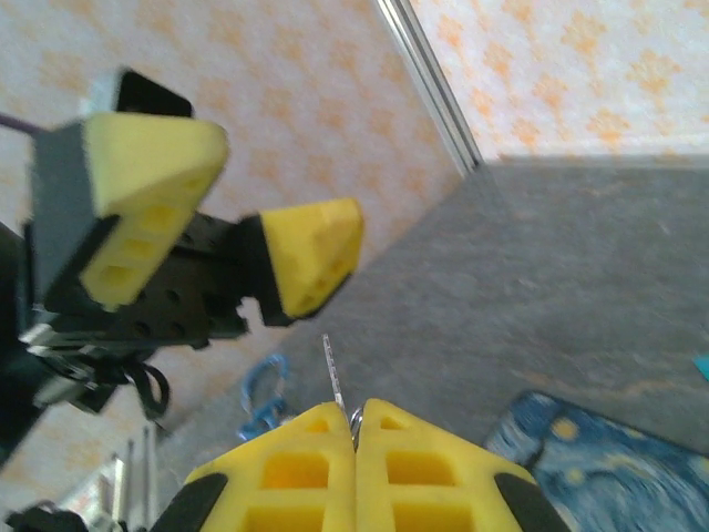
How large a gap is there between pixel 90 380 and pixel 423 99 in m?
0.717

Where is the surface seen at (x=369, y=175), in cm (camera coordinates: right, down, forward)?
(1.9, -15.4, 77.3)

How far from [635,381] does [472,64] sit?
548 millimetres

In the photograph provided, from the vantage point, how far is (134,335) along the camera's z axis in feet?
0.526

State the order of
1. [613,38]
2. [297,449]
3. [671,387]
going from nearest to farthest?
1. [297,449]
2. [671,387]
3. [613,38]

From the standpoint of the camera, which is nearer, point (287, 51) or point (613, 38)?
point (613, 38)

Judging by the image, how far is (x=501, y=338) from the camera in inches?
17.08

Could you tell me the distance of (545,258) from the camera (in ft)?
1.609

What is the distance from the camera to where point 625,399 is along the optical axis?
321mm

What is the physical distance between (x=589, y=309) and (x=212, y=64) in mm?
588

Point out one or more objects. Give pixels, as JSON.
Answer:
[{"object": "key", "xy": [332, 371]}]

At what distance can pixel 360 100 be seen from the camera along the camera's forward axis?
0.736 metres

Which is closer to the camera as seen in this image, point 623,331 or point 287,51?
point 623,331

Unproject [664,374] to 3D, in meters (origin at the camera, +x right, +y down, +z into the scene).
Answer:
(0.228, 0.083, 0.320)

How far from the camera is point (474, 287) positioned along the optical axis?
52.0 centimetres

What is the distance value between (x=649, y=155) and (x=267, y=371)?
1.898 ft

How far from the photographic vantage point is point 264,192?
2.289 ft

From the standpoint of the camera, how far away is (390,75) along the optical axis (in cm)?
75.0
